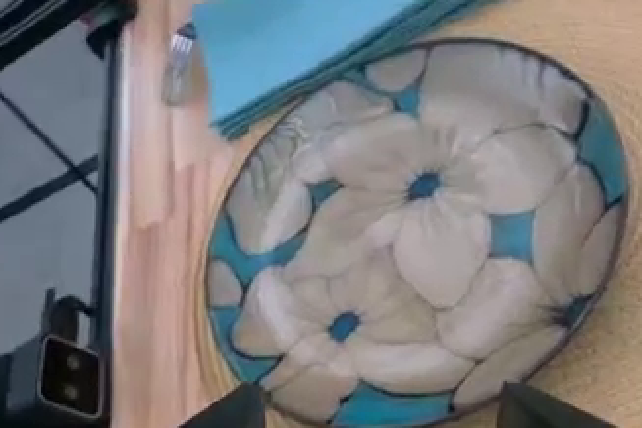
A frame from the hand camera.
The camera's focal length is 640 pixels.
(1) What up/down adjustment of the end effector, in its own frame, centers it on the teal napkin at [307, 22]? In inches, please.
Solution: Move 3.1 in up.
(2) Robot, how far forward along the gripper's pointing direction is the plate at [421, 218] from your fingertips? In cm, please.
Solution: 21.6 cm more.
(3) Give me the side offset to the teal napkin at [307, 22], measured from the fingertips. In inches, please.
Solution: 0.8 in to the left or so.
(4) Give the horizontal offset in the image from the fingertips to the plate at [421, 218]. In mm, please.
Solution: It's 39 mm to the right.
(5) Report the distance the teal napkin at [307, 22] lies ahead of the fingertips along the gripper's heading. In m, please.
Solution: About 0.361 m.
